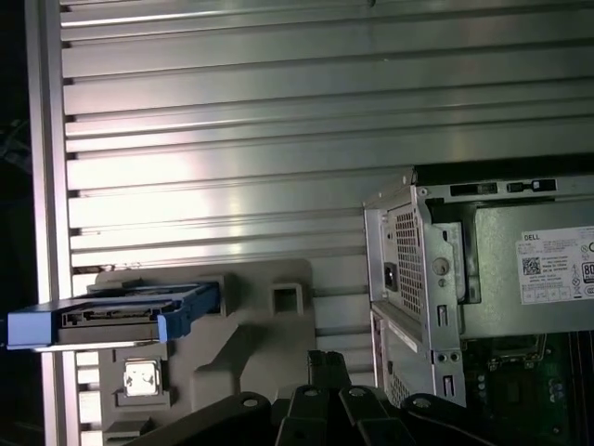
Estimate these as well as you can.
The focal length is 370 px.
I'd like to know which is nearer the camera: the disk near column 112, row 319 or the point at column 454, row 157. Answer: the disk near column 112, row 319
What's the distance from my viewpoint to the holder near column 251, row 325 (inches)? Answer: roughly 14.4 in
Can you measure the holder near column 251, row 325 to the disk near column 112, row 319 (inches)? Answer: roughly 6.6 in
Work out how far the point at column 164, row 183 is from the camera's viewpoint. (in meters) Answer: roughly 0.379 m
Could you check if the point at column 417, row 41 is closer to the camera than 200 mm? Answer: no
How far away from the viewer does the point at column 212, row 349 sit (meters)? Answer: roughly 0.363 m
